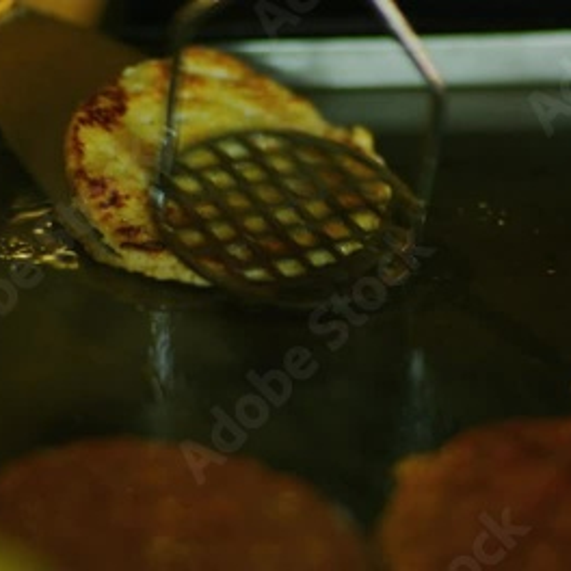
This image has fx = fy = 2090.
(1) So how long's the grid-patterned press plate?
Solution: 9.3 centimetres.
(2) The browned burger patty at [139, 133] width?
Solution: 8.7 centimetres.
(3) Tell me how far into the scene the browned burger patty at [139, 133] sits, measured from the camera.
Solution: 77.8 centimetres.
